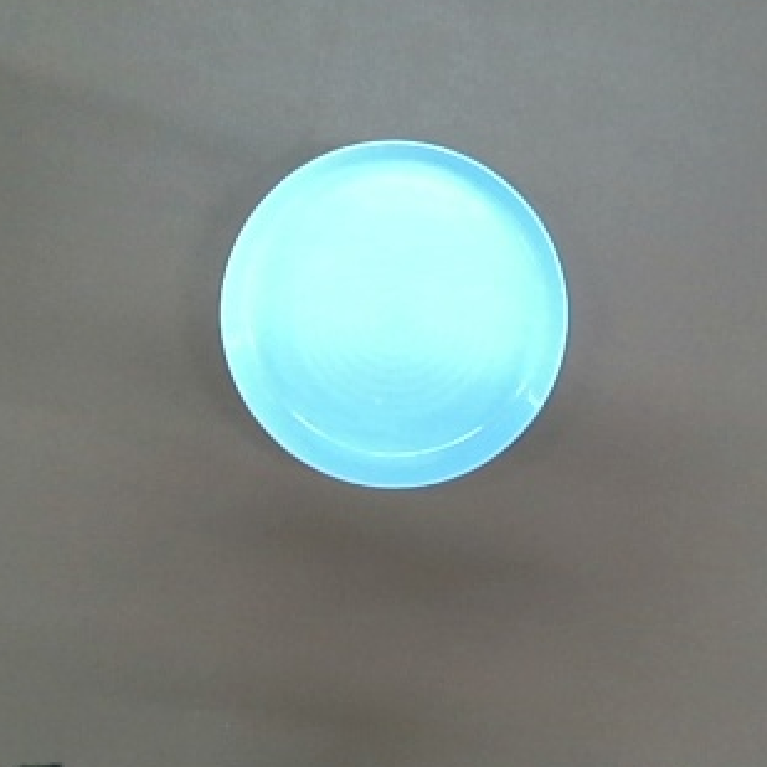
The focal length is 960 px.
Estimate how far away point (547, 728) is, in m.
0.592
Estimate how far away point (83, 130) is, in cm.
50.3
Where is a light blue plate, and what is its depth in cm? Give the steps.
Pixel: (395, 301)
Edge pixels: (222, 315), (567, 315)
Size in the image = 567 - 222 = 345 px
Real size ~ 18.4 cm
Distance = focal length * real size / size in the image = 960 * 18.4 / 345 = 51.2 cm
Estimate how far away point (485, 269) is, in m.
0.518
